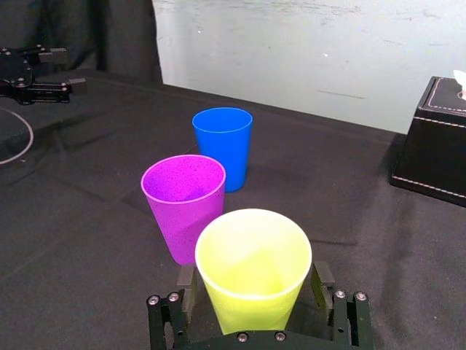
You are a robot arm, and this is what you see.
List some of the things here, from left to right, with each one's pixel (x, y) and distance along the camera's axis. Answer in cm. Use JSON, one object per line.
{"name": "purple cup", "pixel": [184, 193], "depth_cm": 25.8}
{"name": "blue cup", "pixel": [223, 134], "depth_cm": 27.8}
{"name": "black leather tissue box", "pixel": [431, 162], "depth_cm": 29.7}

